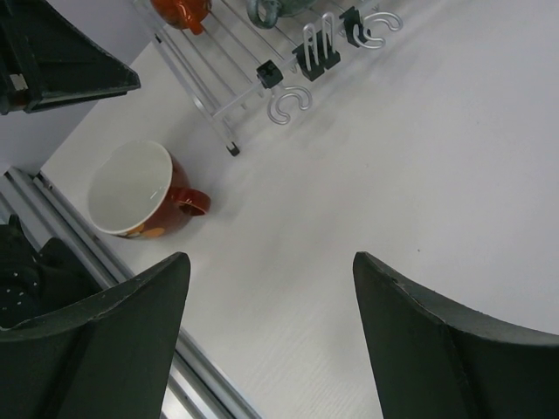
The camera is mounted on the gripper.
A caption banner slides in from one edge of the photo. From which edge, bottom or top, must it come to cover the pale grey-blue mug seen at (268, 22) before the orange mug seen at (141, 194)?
Top
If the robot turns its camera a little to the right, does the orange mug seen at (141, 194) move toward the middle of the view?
No
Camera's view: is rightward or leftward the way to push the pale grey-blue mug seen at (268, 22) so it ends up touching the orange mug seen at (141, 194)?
Leftward
